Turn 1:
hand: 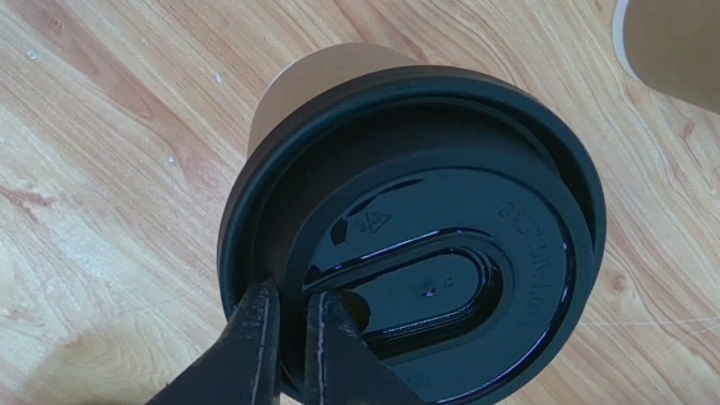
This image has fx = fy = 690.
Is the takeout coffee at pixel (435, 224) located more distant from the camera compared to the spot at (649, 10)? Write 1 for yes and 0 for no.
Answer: 0
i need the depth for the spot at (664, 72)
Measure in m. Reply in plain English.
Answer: Its depth is about 0.304 meters.
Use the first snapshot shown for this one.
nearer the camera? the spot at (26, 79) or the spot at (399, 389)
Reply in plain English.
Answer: The spot at (399, 389) is in front.
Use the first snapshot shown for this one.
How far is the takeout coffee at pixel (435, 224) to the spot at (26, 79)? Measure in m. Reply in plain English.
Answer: approx 0.202 meters
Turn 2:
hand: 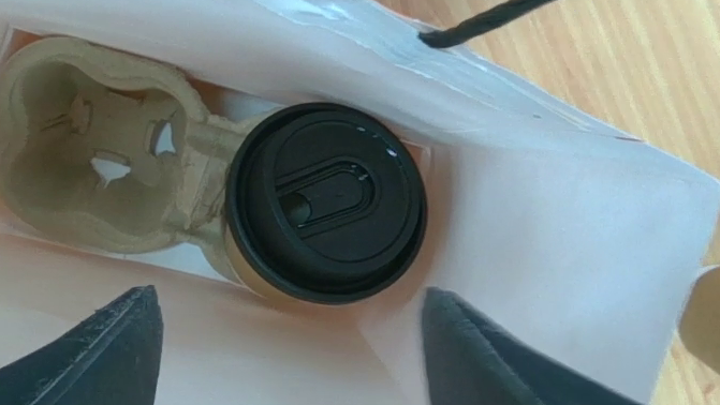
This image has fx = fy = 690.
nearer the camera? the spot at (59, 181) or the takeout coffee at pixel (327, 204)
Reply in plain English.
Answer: The takeout coffee at pixel (327, 204) is nearer the lens.
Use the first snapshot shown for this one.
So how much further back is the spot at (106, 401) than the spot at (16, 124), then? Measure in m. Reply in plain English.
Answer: 0.043 meters behind.
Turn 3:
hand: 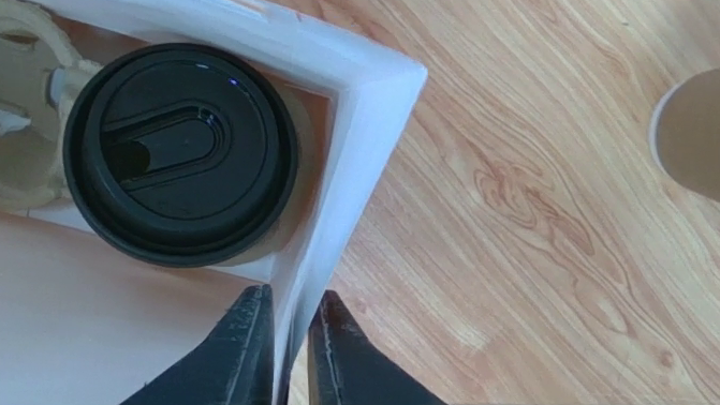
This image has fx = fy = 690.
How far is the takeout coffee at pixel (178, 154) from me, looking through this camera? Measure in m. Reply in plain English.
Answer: I'd say 0.197 meters.
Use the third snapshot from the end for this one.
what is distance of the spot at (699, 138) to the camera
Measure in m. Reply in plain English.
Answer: Roughly 0.365 meters.
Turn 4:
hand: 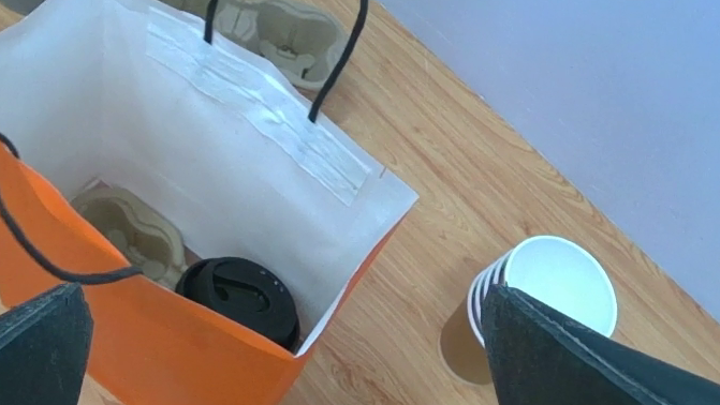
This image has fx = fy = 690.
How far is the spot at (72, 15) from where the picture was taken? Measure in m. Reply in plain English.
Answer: Close to 0.359 meters.
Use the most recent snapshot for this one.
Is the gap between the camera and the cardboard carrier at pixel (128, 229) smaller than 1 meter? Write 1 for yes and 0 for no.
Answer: 1
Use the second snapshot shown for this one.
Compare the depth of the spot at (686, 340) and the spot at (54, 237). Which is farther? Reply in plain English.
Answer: Looks like the spot at (686, 340).
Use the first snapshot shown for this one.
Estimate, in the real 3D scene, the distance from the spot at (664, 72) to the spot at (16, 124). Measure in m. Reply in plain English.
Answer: 0.270 meters or so.
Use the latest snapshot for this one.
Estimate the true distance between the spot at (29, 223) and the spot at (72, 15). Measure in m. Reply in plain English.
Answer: It's about 0.116 meters.
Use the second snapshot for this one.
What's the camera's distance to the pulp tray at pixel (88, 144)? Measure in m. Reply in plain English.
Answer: It's about 0.373 meters away.
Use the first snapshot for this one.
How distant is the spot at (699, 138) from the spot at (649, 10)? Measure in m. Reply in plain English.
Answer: I'd say 0.091 meters.
